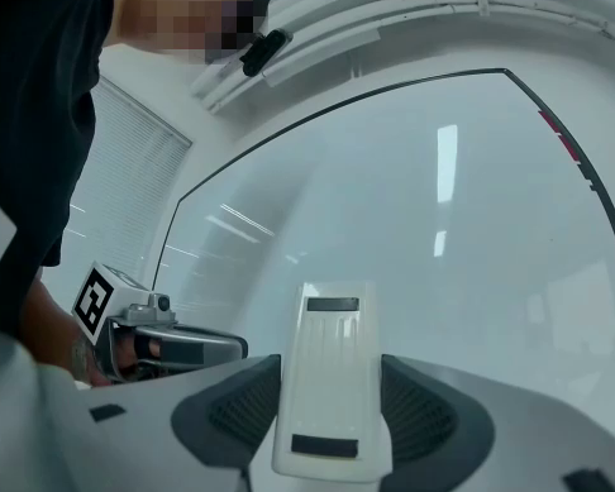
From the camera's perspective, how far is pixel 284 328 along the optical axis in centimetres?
26.5

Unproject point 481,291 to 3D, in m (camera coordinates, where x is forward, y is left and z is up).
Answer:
(0.150, -0.181, -0.045)

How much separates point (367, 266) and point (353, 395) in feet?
0.564

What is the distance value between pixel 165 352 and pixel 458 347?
0.912ft

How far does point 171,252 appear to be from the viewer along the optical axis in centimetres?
64.7

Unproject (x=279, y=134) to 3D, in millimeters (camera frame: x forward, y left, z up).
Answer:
(498, 82, 309)

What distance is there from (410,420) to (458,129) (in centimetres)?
36.6

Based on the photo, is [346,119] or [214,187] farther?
[214,187]

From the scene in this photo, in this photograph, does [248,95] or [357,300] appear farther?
[248,95]

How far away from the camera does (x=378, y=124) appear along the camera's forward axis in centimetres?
31.6

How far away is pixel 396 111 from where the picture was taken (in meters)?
0.305

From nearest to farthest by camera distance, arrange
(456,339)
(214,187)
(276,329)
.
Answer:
(456,339), (276,329), (214,187)

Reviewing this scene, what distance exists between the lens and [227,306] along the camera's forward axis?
35.1 centimetres

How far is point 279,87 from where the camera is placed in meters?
1.479

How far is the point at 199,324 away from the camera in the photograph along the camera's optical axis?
389 mm

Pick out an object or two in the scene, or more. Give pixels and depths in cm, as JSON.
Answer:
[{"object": "eraser", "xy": [328, 382], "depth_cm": 8.1}, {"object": "whiteboard", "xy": [463, 230], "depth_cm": 18.1}]

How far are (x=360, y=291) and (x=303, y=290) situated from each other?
3.1cm

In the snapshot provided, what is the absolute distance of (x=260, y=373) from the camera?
7.2cm
